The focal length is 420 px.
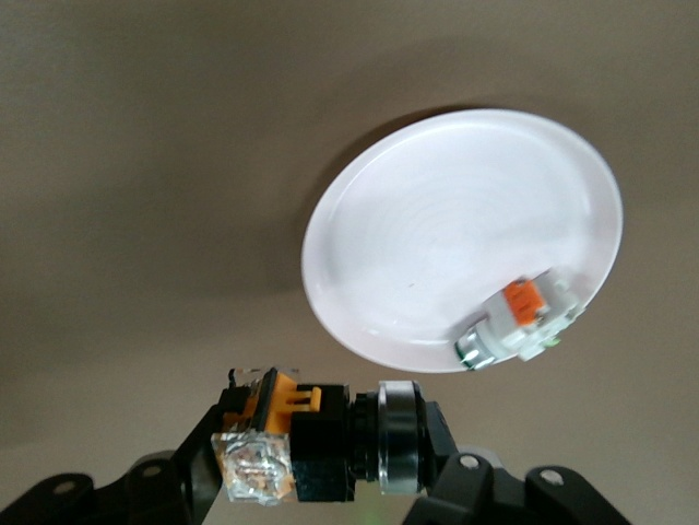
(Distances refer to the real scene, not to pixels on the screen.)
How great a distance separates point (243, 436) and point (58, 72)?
19.4cm

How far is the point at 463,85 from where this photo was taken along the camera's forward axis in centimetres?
20.9

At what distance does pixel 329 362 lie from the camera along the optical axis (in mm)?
323

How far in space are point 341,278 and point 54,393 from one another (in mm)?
260

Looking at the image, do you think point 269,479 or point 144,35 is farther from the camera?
point 144,35

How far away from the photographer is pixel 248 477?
13.0cm

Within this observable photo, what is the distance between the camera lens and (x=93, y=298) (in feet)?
0.922

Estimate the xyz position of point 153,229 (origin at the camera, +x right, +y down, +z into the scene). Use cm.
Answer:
(-11.9, -2.1, 25.2)

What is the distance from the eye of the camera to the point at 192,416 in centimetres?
35.8

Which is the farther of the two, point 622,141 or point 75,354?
point 75,354

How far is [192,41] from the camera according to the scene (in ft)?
0.638

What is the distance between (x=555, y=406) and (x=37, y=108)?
1.374 feet

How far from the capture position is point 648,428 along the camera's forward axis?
38.7 cm

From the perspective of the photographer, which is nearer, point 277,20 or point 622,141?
point 277,20

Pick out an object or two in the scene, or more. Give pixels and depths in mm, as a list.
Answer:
- switch (322,438): 125 mm
- pink plate (459,219): 250 mm

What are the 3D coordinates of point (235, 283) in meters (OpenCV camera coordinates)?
(-0.077, 0.013, 0.278)

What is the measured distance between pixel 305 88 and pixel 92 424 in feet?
1.111

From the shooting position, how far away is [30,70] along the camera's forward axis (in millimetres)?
200
